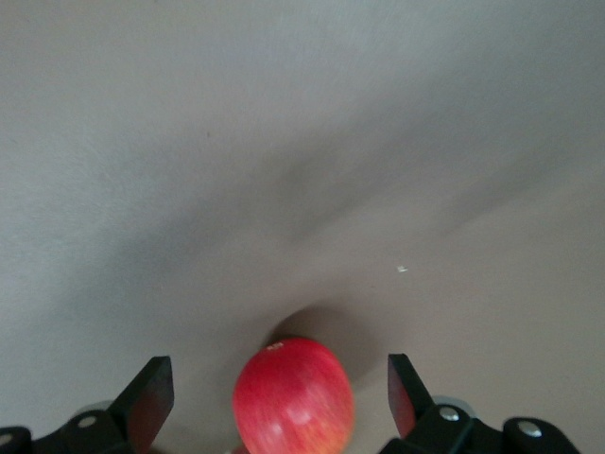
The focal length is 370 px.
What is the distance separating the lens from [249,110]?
21.5cm

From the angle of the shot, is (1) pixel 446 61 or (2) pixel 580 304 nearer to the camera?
(1) pixel 446 61

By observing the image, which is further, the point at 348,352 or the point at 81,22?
the point at 348,352

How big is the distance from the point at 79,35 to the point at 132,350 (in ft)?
0.681

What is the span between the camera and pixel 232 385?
0.285 m

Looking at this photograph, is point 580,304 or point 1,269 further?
point 580,304

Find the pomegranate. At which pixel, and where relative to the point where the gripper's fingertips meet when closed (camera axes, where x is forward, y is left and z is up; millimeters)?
(293,397), offset (58, -4, -43)

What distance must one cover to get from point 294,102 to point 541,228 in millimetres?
190

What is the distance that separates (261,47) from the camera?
20.4cm

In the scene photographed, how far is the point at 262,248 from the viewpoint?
24.6cm

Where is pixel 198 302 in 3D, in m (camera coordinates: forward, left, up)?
(0.258, 0.075, -0.052)

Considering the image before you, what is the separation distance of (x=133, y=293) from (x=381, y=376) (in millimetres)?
198

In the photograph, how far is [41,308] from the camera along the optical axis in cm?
25.2

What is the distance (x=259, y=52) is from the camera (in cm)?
20.4

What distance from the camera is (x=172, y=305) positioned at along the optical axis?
10.14 inches

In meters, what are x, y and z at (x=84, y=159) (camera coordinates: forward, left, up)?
(0.219, 0.133, 0.042)

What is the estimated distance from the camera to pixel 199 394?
0.287 metres

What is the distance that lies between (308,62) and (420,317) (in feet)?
0.635
